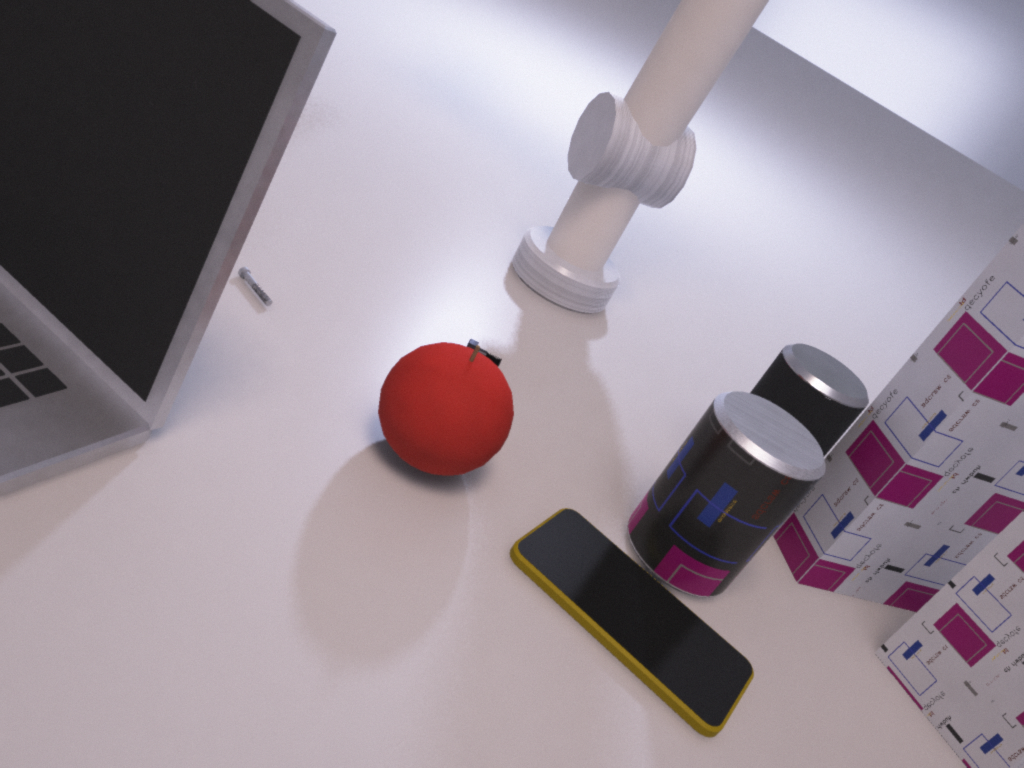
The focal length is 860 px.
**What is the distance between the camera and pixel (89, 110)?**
About 16 in.

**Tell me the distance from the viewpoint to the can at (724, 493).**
About 19 in.

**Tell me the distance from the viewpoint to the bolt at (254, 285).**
About 22 in.

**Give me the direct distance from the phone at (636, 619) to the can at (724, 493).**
About 3 in.

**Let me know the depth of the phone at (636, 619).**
About 19 in.

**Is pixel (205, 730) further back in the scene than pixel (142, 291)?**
No.

